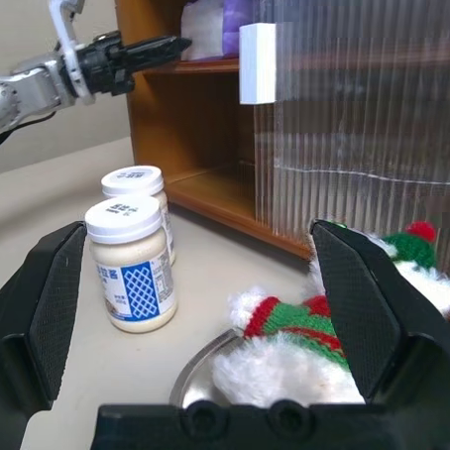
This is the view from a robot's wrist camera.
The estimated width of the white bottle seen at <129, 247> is 2.1 inches.
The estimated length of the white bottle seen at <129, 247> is 4.1 inches.
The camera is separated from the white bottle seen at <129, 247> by 11.0 inches.
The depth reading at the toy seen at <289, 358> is 7.1 inches.
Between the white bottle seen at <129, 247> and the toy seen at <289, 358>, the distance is 5.4 inches.
